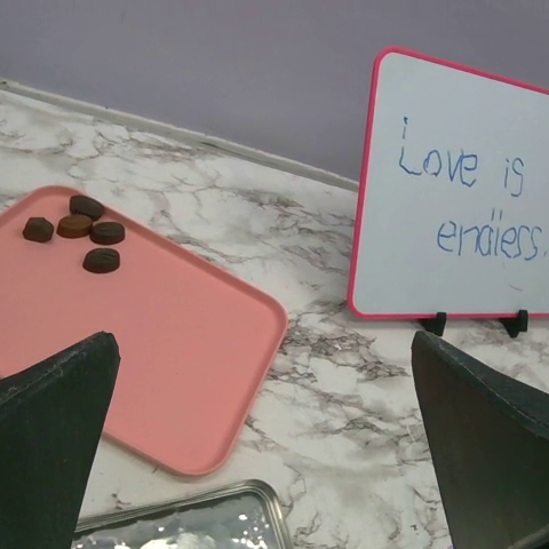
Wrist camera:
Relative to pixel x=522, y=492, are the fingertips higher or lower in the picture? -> higher
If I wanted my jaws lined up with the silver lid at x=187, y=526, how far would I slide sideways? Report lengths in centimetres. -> left by 7 cm
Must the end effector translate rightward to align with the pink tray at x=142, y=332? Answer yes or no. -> no
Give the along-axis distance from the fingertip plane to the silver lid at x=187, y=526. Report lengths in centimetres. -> 2 cm
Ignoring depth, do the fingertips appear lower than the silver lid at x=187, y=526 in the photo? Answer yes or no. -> no
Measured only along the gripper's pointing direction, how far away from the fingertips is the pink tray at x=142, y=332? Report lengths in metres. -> 0.19 m
